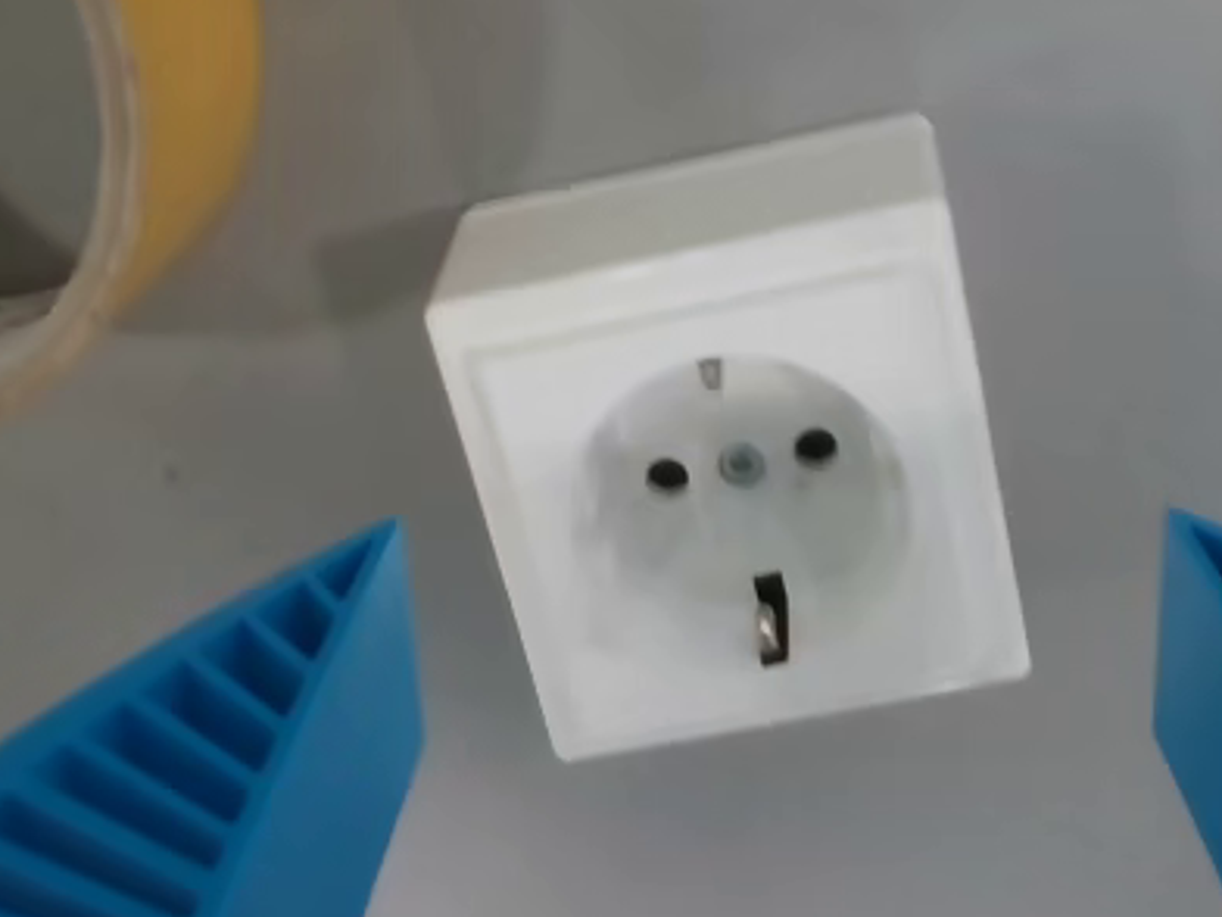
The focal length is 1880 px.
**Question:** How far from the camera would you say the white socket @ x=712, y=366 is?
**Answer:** About 218 mm from the camera.

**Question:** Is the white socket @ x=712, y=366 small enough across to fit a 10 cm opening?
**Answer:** Yes.

